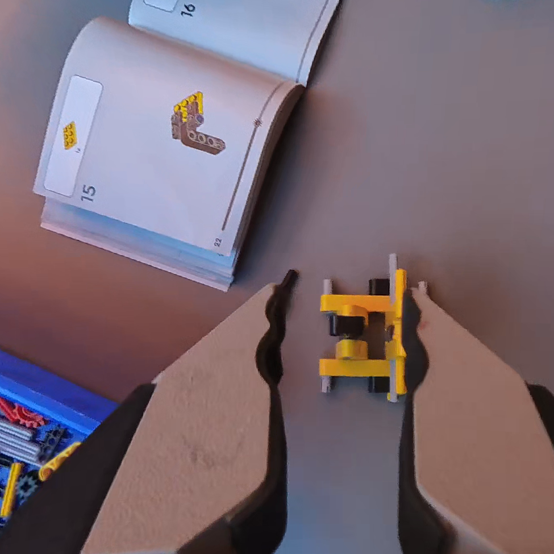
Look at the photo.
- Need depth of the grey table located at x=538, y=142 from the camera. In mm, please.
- ~241 mm
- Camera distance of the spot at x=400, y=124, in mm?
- ~252 mm
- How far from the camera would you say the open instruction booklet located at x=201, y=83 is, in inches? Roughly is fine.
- ~9 in
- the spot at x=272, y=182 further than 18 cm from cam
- yes
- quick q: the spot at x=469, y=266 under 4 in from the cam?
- no
